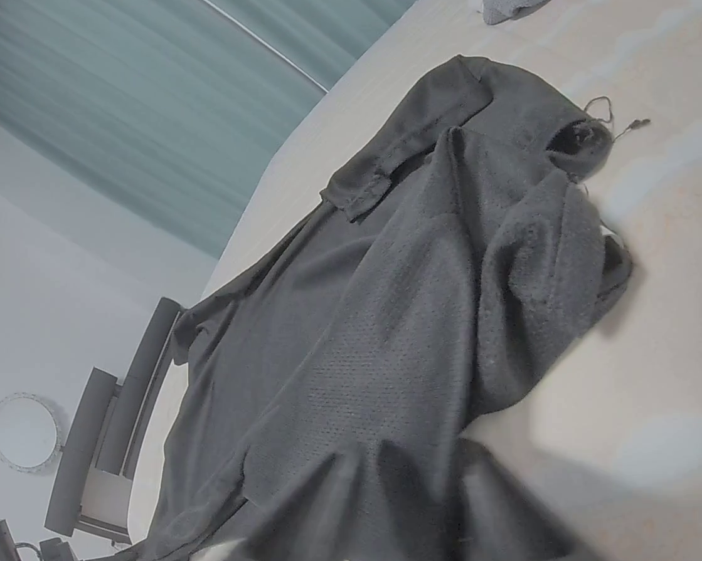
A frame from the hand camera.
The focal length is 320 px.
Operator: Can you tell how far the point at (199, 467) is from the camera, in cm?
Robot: 30.5 cm
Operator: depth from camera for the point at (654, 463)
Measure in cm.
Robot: 4.9 cm
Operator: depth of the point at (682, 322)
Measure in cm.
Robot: 5.6 cm
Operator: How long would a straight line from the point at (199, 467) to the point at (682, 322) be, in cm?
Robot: 39.7 cm
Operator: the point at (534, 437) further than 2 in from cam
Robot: yes
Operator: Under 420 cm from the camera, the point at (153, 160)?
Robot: yes
